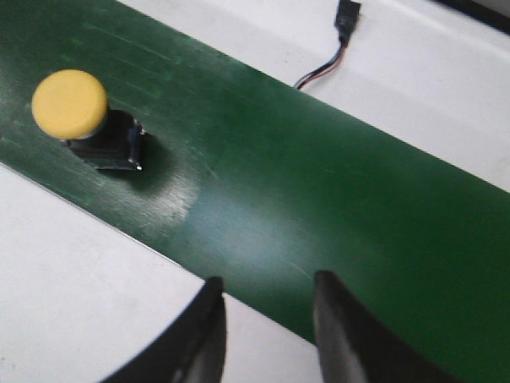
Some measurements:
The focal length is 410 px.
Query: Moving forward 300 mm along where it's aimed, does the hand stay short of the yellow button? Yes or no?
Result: No
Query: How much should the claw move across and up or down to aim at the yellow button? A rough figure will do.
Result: Left: 104 mm and up: 41 mm
